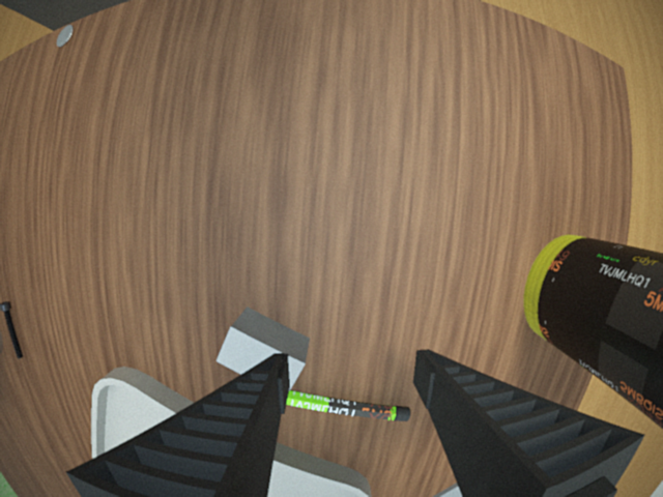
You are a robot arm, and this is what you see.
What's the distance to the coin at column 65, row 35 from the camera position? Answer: 12.7cm, roughly.
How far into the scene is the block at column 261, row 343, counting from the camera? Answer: I'd say 13.0cm.
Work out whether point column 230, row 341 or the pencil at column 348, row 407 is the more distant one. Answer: That's the pencil at column 348, row 407.
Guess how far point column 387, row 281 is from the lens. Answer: It's 15.3cm away.
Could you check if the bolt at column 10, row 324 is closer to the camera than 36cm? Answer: Yes
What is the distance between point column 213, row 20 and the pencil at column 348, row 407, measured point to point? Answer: Roughly 23.5cm in a straight line.
